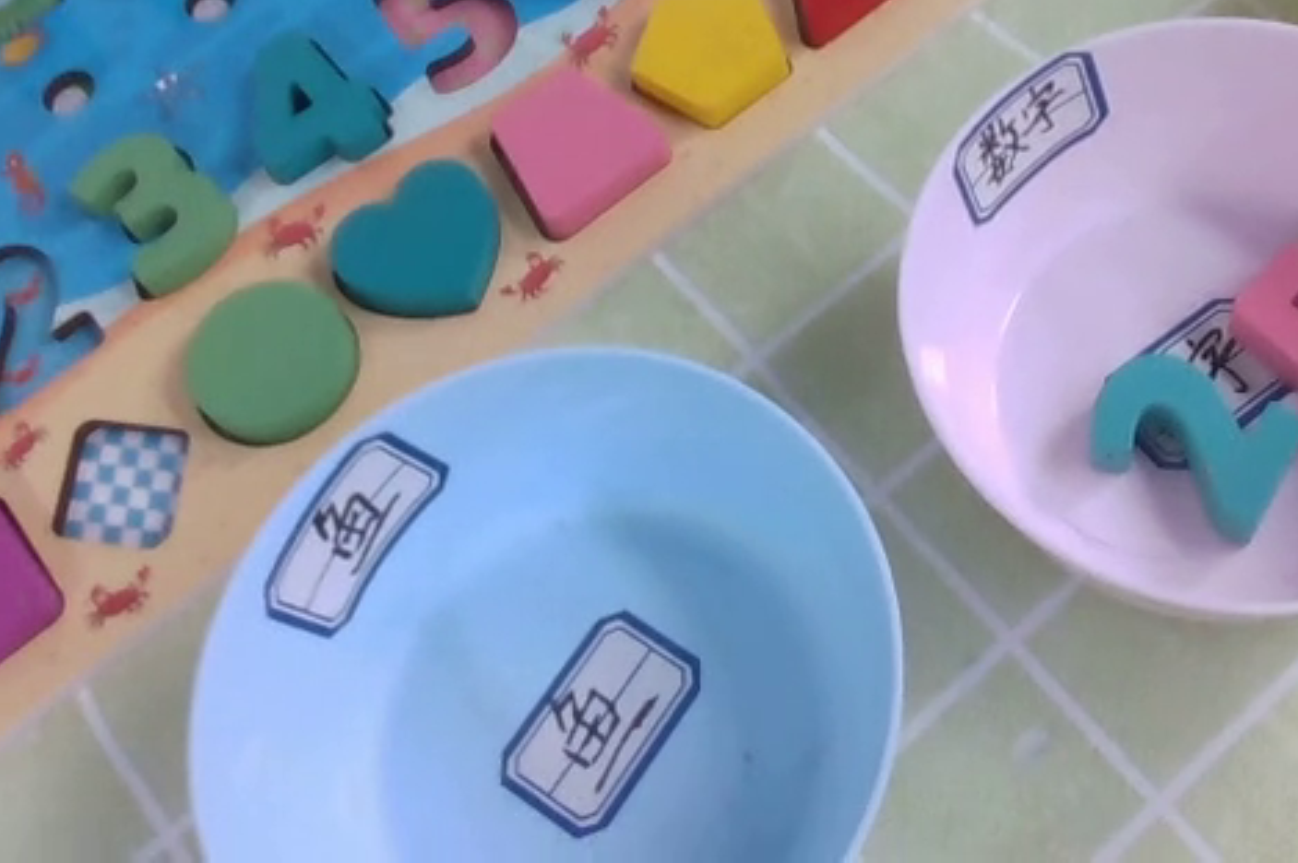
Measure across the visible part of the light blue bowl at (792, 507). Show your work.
True span ~ 11.6 cm
Edges: (222, 605), (895, 605)
Span in pixels = 895 - 222 = 673 px
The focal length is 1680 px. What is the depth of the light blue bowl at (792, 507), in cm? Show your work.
Depth = focal length * true span / span in pixels = 1680 * 11.6 / 673 = 29.0 cm
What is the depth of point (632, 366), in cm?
31.0
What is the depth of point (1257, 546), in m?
0.33
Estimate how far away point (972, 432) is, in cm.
33.1
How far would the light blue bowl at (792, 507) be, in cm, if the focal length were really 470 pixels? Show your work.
Depth = focal length * true span / span in pixels = 470 * 11.6 / 673 = 8.1 cm
